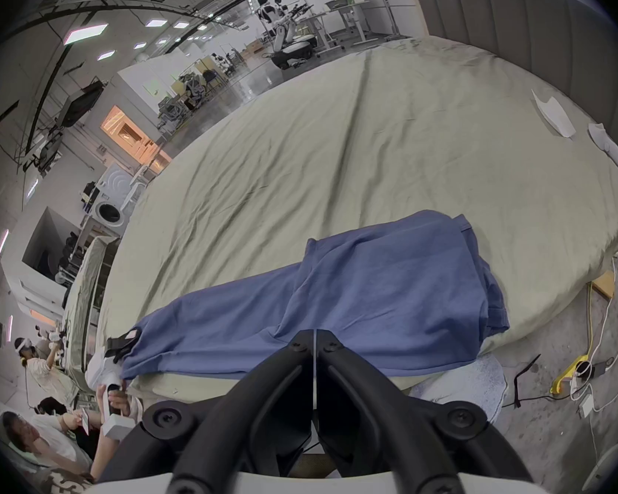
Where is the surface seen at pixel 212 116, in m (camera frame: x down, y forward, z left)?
(-2.565, 3.349, 1.901)

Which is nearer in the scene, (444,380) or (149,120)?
(444,380)

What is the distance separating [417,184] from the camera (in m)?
0.264

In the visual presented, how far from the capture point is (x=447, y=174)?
0.248 meters

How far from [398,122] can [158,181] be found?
1186mm

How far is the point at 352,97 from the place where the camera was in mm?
455

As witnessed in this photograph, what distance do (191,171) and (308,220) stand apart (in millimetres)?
637

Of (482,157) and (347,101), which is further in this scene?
(347,101)

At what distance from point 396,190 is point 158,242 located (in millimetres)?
657

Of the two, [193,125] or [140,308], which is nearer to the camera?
[140,308]

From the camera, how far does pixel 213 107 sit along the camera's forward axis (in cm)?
388.2

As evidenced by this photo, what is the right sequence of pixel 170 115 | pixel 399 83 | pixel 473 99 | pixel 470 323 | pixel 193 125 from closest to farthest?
pixel 470 323
pixel 473 99
pixel 399 83
pixel 193 125
pixel 170 115

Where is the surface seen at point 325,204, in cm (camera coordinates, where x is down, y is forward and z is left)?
(-6.5, 31.3, -2.4)

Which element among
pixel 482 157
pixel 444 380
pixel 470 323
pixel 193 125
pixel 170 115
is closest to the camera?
pixel 470 323

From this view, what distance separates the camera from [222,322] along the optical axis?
27.7cm

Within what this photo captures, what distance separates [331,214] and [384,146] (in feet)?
0.526

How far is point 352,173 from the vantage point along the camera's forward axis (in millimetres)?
324

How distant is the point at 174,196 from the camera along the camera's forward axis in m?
0.659

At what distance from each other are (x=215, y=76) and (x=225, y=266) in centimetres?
750.3

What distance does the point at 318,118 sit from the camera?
0.461 metres

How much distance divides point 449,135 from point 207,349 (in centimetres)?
51.6

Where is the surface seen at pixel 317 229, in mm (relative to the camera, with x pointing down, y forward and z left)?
(-25, 299, -12)

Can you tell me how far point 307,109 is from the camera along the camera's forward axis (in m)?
0.514
